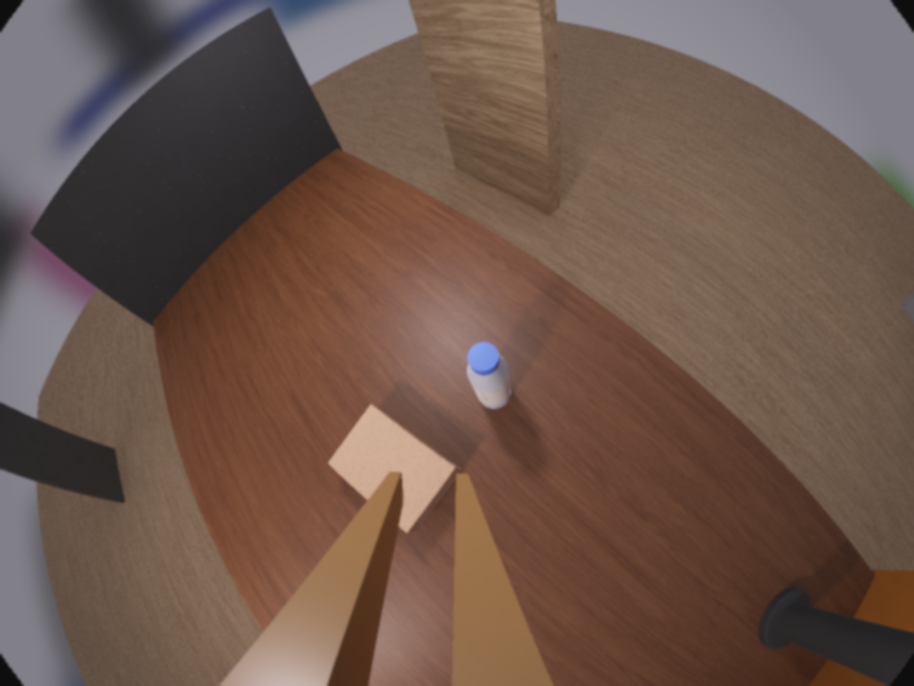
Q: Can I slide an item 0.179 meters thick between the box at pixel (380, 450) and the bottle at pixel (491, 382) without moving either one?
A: no
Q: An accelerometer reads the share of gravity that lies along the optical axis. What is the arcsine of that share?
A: 62°
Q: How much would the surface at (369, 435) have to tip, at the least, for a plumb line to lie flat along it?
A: 90°
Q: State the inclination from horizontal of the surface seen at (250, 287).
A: 0°
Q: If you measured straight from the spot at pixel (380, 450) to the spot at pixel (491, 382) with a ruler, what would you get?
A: 0.159 meters
